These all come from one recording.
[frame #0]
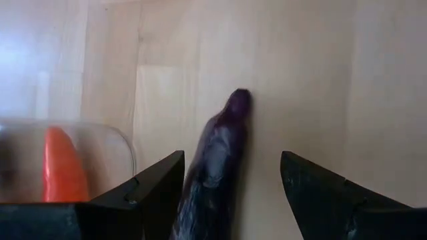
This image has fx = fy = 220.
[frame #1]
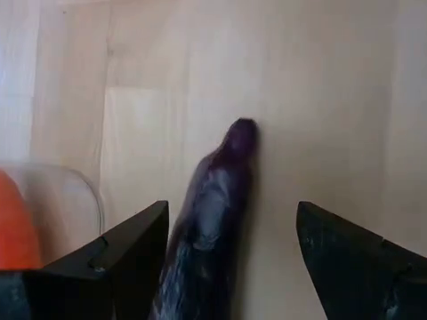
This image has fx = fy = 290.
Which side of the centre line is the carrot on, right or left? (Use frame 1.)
left
